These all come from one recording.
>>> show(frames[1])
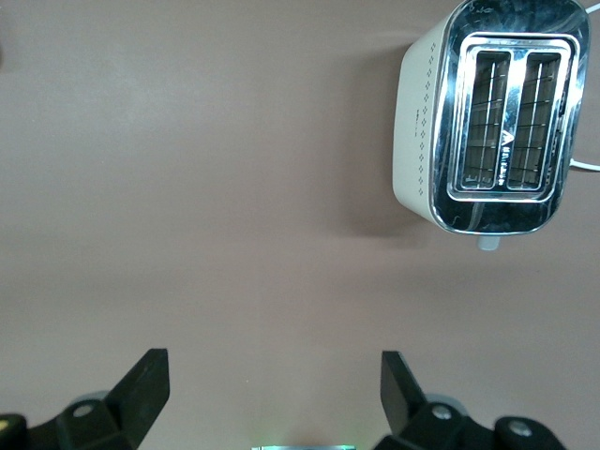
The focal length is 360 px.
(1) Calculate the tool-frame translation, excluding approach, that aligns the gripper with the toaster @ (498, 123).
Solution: 22.2 cm to the right; 14.3 cm up
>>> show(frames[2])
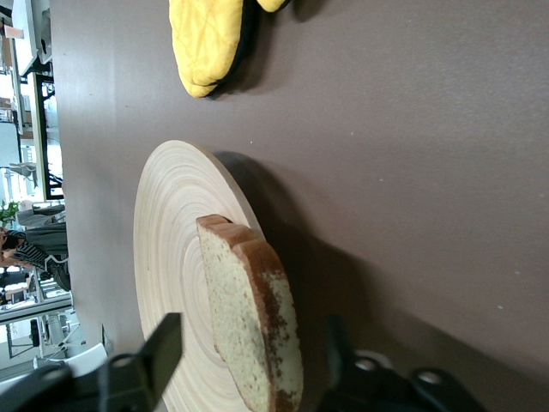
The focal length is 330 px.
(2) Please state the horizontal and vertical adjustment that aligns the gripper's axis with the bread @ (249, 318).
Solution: 0.3 cm to the left; 0.3 cm up
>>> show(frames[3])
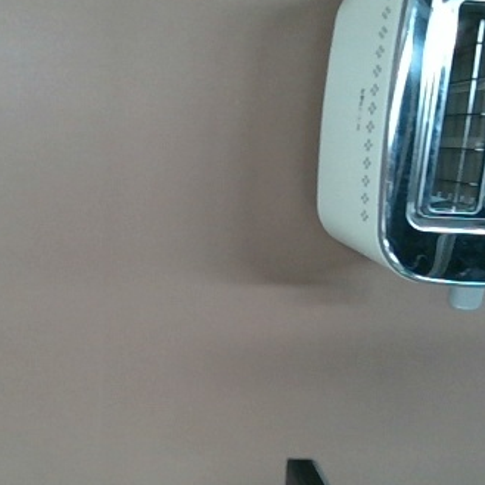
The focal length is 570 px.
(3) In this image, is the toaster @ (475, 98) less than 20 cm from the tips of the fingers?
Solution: No
